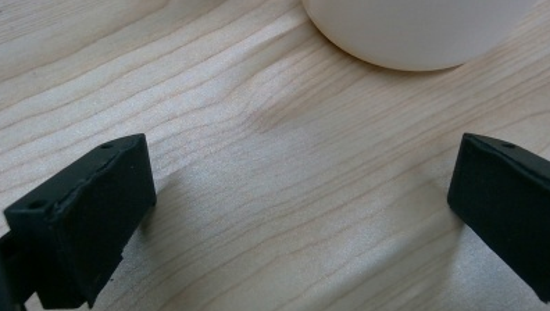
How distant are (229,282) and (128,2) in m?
0.119

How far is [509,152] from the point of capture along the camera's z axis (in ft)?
0.222

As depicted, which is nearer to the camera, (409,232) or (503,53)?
(409,232)

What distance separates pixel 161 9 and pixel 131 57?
2.6cm

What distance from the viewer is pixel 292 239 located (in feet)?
0.302

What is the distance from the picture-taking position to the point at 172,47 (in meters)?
0.118

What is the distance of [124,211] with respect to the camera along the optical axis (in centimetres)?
7.3

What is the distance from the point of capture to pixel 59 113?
108 millimetres

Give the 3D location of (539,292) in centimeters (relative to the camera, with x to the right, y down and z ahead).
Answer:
(5.5, 2.8, 6.1)

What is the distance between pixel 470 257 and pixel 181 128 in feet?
0.333

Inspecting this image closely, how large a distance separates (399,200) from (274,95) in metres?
0.056

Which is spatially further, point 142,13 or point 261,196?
point 142,13

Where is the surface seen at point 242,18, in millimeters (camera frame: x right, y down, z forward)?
(-13, -56, 123)

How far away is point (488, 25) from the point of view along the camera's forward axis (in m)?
0.091

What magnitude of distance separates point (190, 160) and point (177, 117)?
0.017 m

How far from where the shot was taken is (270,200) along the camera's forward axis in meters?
0.096

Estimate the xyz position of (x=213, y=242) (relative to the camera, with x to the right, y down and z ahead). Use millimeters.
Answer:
(-19, 26, 92)

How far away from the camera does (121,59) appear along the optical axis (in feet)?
0.380

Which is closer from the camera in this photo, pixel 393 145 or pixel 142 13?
pixel 393 145

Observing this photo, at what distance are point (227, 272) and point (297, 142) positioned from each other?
1.86 inches

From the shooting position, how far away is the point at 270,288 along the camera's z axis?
3.43 inches
